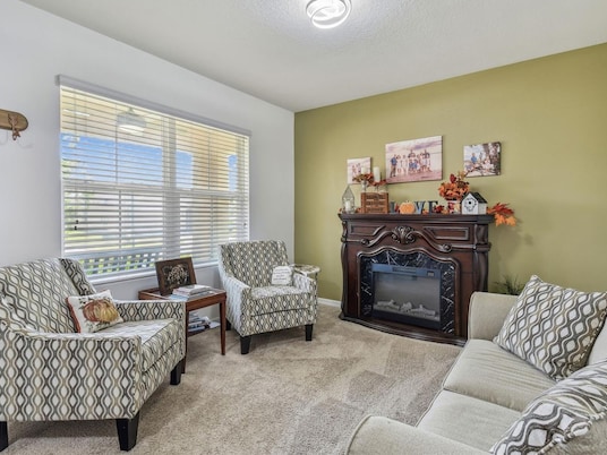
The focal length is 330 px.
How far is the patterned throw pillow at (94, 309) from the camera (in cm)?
207.6
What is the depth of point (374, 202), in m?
3.676
